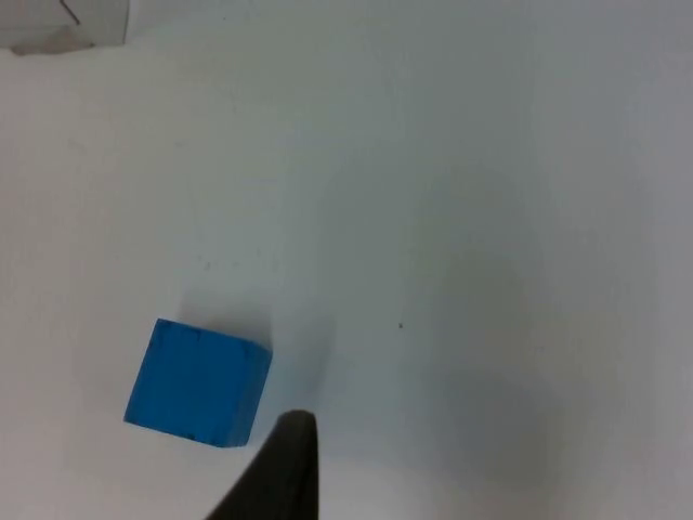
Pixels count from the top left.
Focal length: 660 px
Of the block near [196, 381] and the point at [638, 51], the one farther from the camera is the point at [638, 51].
Straight-line distance, the block near [196, 381] to the point at [554, 368]: 18 centimetres.
Measured from the camera, the point at [554, 368] is 33 centimetres away.
